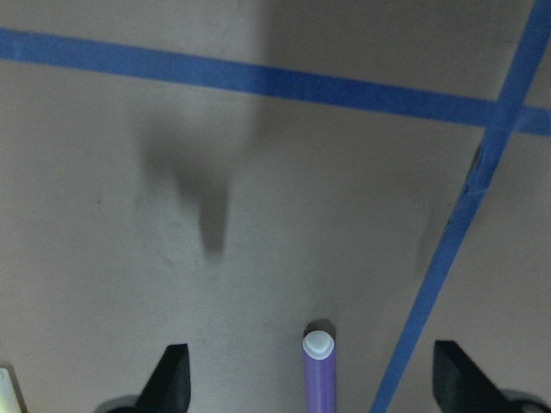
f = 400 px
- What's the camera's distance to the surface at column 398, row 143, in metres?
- 0.131 metres
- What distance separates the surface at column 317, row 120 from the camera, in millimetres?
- 125 millimetres
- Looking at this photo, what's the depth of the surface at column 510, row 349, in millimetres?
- 192 millimetres
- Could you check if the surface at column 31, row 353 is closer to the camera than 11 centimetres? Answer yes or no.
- no
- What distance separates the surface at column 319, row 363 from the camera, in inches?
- 7.2 inches
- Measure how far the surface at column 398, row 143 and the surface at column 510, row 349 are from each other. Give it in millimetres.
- 131 millimetres
